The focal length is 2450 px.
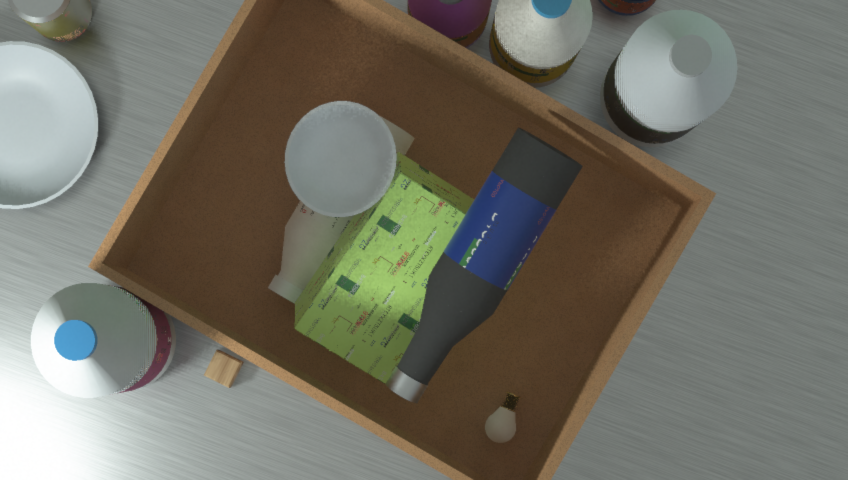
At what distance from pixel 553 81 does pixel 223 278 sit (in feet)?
1.080

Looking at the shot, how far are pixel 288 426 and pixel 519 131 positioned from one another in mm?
353

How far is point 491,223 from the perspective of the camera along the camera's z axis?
192.3 cm

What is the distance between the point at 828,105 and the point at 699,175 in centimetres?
12.7

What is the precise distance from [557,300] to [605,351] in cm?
10.7

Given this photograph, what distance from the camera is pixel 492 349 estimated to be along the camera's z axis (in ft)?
6.889

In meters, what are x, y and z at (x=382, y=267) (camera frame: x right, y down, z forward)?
(-0.034, 0.022, 1.987)

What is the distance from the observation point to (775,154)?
211.0 cm

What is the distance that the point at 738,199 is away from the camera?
2109mm

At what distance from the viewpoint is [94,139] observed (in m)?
2.077

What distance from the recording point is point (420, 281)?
1992mm

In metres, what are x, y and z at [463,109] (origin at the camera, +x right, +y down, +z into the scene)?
(0.034, -0.112, 2.108)

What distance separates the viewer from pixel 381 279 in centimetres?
199.0

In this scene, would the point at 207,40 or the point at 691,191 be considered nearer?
the point at 691,191

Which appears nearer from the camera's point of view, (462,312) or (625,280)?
(462,312)

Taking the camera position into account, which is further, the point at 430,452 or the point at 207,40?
the point at 207,40

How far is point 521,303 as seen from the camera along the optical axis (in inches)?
82.73

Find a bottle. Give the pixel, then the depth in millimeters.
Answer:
(668, 78), 1833 millimeters
